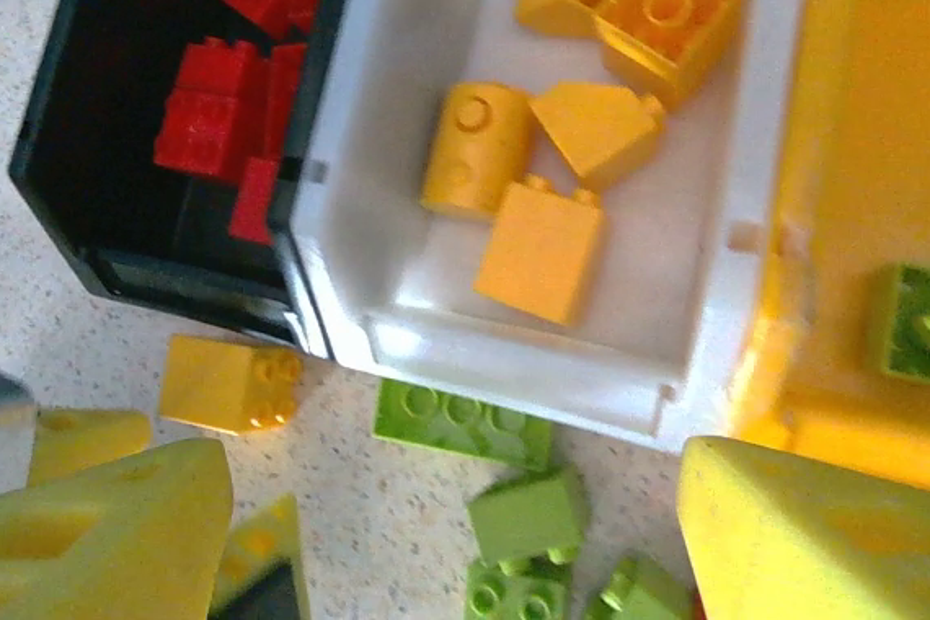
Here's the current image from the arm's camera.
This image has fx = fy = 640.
Question: is the yellow bin near 883,147 on the left or right of the robot's hand in this shot?
Answer: Right.

Question: Would the gripper's fingertips stop short of the yellow bin near 883,147 on a forward move of 11 inches? (yes/no)
Answer: No.

Question: In terms of the image's left and right, which way does the flat green plate near 462,425 go to reach the yellow bin near 883,147?
Answer: Right.

Question: In this photo, would you say the yellow bin near 883,147 is down or up from the flat green plate near 462,425?
Answer: Up.

Question: Suppose the gripper extends 2 inches forward. Do the fingertips end up short of the point level with the flat green plate near 462,425? (yes/no)
Answer: Yes.

